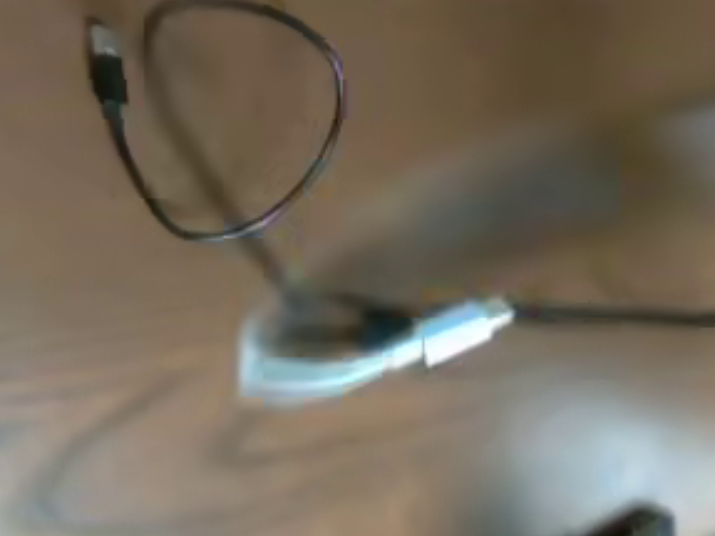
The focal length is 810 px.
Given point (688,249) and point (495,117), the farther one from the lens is point (688,249).
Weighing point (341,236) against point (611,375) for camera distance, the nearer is point (341,236).
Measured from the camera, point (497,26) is 50.4 centimetres away.
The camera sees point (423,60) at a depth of 47.0 centimetres.
